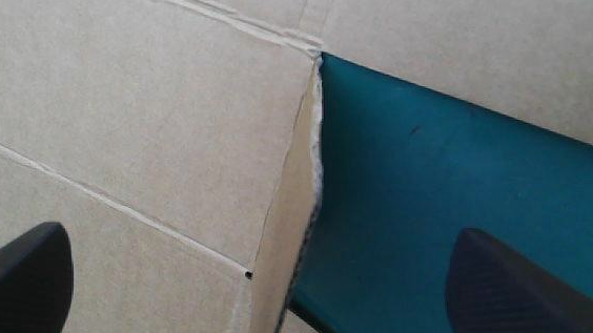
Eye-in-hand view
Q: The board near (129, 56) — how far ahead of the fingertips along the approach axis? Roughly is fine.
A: That'd be 0.11m.
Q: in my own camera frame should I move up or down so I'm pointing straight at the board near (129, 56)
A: Shift up.
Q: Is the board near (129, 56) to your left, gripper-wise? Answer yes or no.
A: yes
